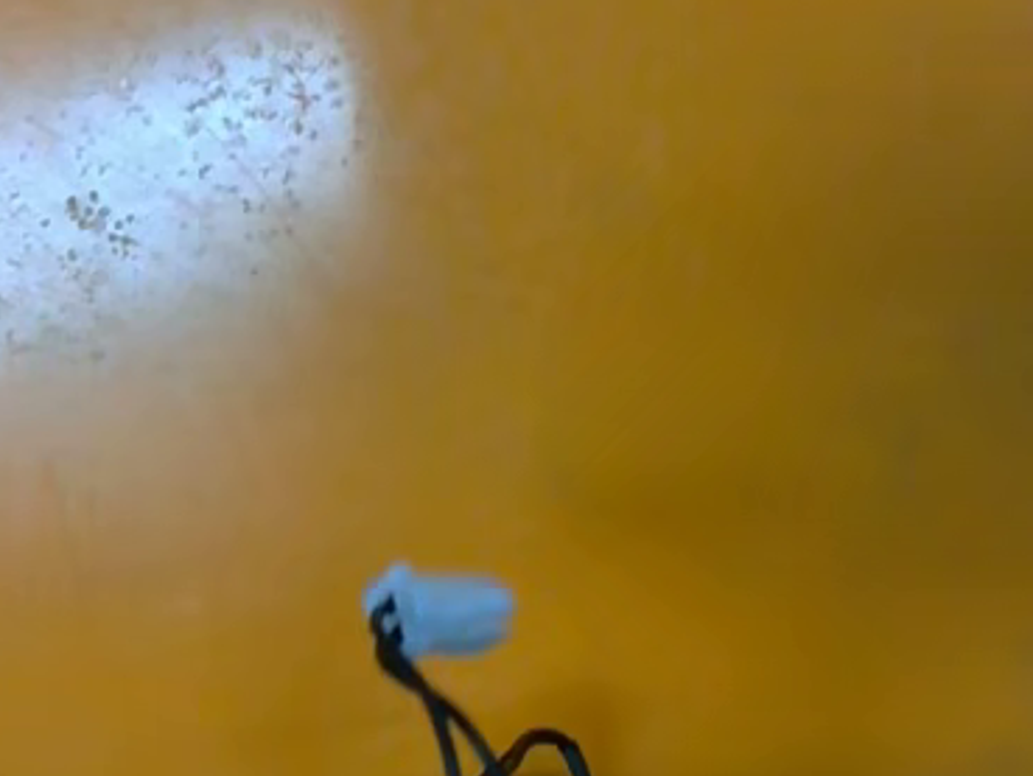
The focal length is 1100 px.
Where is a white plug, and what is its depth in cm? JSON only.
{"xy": [415, 614], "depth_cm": 11.8}
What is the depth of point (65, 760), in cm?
12.4
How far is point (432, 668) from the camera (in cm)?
11.9
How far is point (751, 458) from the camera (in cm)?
11.3
